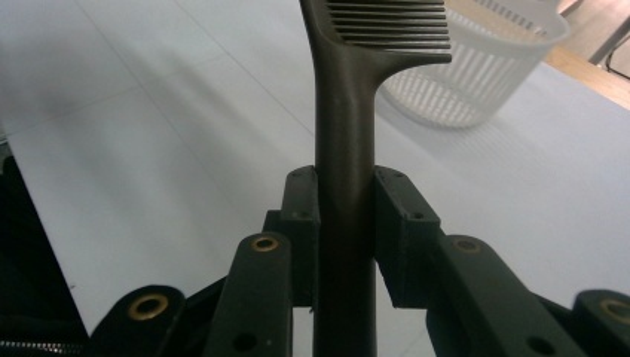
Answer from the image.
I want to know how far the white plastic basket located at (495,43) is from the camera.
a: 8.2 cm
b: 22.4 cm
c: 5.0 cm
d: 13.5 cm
b
